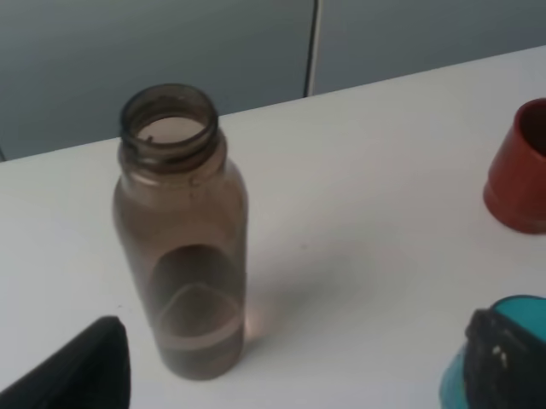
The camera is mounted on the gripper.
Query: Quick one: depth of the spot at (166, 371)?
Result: Roughly 36.8 centimeters.
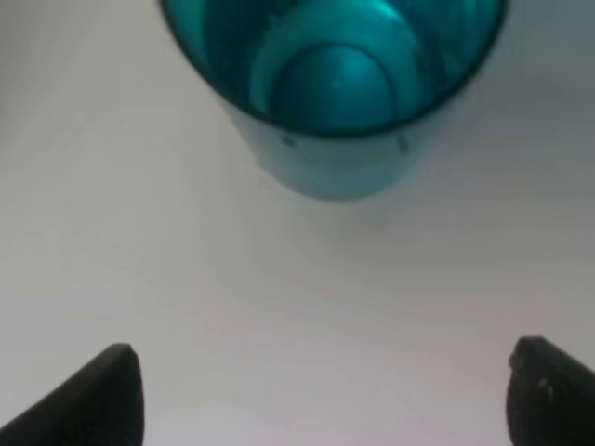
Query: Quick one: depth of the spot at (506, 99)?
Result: Roughly 20.4 centimeters.
